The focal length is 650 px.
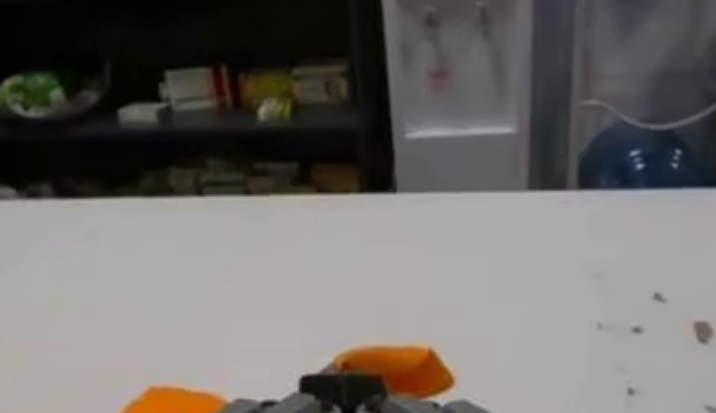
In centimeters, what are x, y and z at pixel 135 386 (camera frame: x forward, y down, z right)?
(32.5, 9.3, -11.5)

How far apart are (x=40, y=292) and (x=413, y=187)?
3.883ft

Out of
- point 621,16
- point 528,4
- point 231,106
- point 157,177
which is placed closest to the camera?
point 528,4

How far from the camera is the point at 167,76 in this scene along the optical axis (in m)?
1.780

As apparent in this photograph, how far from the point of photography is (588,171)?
1590mm

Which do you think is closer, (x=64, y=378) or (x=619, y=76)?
(x=64, y=378)

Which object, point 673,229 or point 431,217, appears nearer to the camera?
point 673,229

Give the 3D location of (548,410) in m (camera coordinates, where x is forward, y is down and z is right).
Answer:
(0.287, 0.089, 0.083)

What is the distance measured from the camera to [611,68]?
1701 mm

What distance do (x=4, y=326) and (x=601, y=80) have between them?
1.623 meters

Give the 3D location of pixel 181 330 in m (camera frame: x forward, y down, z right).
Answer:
(0.363, 0.071, -0.102)

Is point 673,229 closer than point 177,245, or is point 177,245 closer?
point 673,229

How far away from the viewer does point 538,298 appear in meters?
0.357

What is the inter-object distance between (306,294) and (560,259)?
151mm

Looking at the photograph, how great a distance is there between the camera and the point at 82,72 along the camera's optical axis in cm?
196.2

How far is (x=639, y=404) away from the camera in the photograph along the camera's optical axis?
0.286 m

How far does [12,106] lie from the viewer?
1743 millimetres

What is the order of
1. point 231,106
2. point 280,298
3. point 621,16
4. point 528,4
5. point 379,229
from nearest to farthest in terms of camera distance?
point 280,298 → point 379,229 → point 528,4 → point 621,16 → point 231,106

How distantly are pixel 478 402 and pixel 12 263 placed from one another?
13.65 inches

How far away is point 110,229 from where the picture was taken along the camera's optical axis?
19.10 inches

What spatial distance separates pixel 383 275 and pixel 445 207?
0.293 ft

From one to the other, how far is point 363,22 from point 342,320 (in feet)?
4.616

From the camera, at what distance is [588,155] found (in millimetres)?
1599
